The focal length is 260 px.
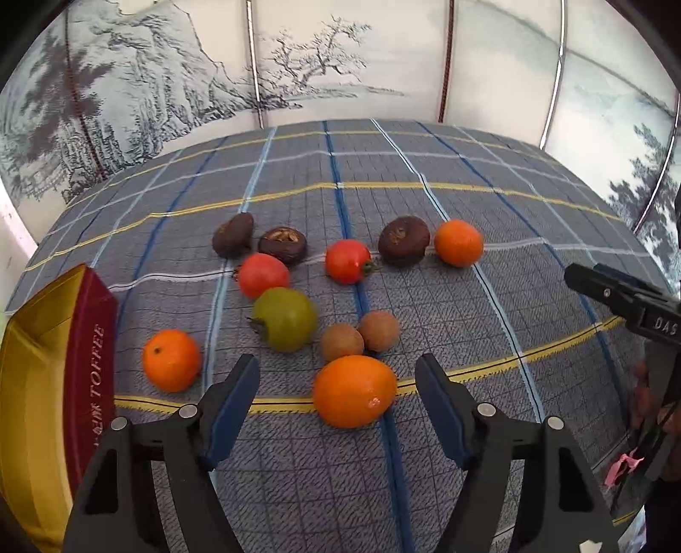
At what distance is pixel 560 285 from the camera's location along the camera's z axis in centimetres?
18.4

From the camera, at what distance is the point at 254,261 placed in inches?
6.52

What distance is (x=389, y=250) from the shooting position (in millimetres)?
187

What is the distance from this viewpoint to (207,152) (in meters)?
0.39

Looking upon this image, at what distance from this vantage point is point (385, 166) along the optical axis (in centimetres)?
31.5

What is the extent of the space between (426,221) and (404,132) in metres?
0.30

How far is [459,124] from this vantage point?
60.2cm

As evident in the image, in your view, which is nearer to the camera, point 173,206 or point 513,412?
point 513,412

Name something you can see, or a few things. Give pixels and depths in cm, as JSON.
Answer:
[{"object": "large orange", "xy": [353, 391], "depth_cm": 11.2}, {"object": "checked cloth", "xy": [426, 179], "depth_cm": 29.5}, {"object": "green fruit", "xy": [284, 318], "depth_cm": 13.6}]

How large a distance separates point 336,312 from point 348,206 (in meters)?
0.12

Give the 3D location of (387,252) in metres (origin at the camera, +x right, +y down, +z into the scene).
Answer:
(0.036, -0.026, 0.189)

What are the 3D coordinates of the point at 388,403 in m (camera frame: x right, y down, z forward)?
(0.024, 0.055, 0.117)

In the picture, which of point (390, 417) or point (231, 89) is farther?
point (231, 89)

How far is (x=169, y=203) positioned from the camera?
10.98 inches

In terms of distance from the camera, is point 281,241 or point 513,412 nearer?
point 513,412

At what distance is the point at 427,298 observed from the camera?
178 mm

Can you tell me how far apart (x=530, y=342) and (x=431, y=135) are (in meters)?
0.44

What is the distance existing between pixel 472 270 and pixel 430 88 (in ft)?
2.08
